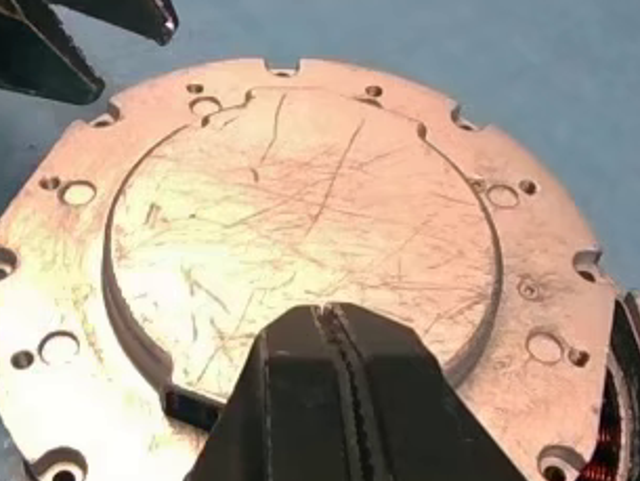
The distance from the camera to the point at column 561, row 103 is 26.8 cm.
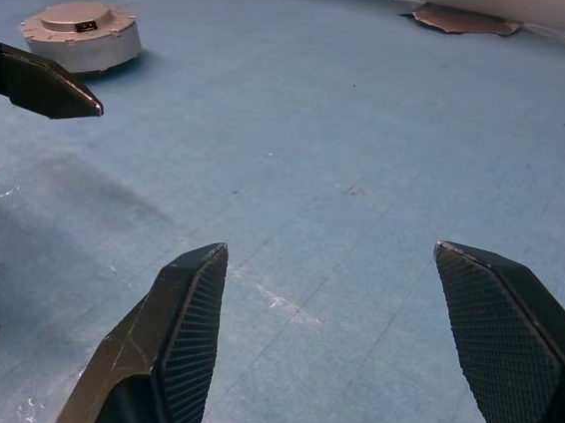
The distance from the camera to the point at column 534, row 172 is 25.7 cm.
